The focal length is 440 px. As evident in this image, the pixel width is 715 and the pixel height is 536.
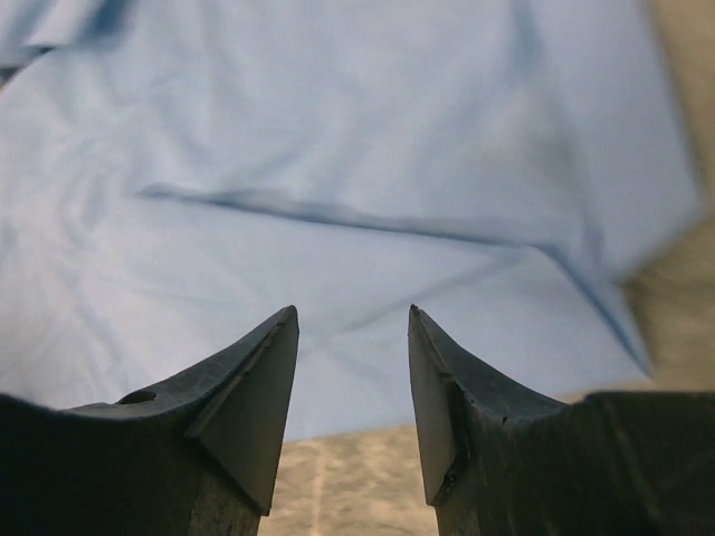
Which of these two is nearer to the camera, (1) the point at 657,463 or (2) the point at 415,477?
(1) the point at 657,463

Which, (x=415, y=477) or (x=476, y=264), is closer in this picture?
(x=476, y=264)

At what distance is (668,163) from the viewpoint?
7.64 inches

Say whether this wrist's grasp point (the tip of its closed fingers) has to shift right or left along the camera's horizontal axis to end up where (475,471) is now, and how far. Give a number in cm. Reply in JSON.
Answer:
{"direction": "right", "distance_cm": 2.0}

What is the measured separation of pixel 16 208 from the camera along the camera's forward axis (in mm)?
416

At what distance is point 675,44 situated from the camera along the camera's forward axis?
18.9cm

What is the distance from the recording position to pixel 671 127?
19.2 cm

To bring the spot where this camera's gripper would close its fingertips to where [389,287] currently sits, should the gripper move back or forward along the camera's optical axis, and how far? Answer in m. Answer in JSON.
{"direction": "forward", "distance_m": 0.109}

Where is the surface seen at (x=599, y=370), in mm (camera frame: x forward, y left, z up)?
(214, -114, -51)

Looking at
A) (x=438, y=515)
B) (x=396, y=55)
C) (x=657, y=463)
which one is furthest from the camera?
(x=396, y=55)

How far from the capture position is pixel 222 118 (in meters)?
0.299

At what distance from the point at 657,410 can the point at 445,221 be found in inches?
8.30

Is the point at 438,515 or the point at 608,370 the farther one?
the point at 608,370

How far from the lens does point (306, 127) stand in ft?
0.891

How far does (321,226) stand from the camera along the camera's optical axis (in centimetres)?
27.4

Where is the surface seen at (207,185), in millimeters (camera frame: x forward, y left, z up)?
(310, 113, 57)

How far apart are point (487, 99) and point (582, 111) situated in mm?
46

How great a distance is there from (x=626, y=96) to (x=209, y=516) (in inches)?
8.89

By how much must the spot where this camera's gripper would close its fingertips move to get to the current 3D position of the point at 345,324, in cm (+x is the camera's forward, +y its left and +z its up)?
(12.4, 0.8, -1.8)

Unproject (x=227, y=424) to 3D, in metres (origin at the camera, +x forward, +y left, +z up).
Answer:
(0.078, 0.025, -0.028)

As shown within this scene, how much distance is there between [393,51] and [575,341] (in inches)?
7.16

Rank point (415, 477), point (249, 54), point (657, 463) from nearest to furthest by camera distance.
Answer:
point (657, 463) < point (415, 477) < point (249, 54)

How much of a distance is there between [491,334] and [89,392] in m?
0.356

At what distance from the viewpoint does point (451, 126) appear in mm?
234

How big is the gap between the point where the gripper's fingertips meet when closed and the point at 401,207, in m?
0.116

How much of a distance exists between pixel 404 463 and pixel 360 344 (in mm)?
77

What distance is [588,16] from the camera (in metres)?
0.202
